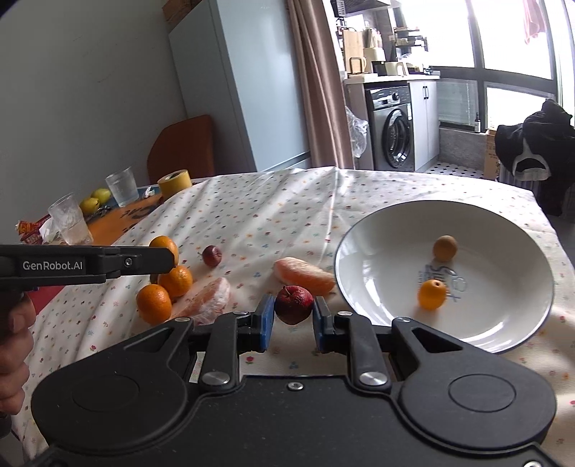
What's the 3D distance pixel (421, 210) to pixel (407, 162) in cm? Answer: 183.0 cm
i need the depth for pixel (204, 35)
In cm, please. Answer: 84.2 cm
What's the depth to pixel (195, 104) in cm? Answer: 115.6 cm
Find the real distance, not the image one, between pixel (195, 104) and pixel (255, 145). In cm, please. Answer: 45.9 cm
